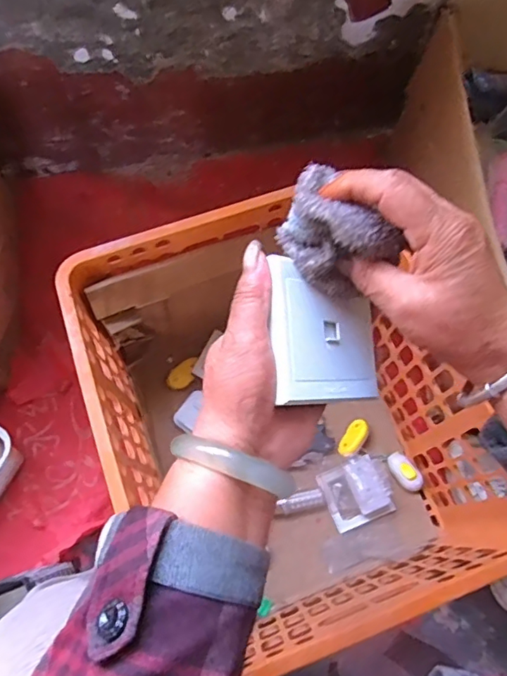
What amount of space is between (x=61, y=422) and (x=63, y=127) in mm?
504

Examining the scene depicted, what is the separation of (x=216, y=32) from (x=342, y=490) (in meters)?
0.694

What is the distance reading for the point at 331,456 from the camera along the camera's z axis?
2.579 feet

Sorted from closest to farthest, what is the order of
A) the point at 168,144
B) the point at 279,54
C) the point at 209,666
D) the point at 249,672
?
the point at 209,666 < the point at 249,672 < the point at 279,54 < the point at 168,144

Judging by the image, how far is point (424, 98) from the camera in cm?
79.3

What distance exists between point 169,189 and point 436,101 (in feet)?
1.640

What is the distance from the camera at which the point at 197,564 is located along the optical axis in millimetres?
257

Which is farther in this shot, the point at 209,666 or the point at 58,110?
the point at 58,110

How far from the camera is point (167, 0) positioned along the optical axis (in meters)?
0.737

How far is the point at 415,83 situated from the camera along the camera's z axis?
839mm

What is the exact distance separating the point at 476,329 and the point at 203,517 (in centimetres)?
16.8

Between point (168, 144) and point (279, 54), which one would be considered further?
point (168, 144)

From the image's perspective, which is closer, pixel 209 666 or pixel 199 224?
pixel 209 666

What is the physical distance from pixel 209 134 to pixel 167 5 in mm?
252

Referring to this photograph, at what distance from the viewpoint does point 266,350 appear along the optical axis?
286 millimetres

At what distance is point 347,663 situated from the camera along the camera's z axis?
693 mm

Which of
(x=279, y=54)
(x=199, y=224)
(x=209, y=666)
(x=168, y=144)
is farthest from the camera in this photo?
(x=168, y=144)

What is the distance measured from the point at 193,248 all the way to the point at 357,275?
370 millimetres

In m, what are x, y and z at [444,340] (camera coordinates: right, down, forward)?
(0.098, 0.001, 0.270)

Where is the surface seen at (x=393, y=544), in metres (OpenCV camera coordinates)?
(0.199, 0.295, 0.749)

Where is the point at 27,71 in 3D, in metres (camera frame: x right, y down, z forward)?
(-0.340, -0.400, 0.788)

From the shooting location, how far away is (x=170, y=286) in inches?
26.09

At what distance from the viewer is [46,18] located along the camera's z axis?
2.324 feet
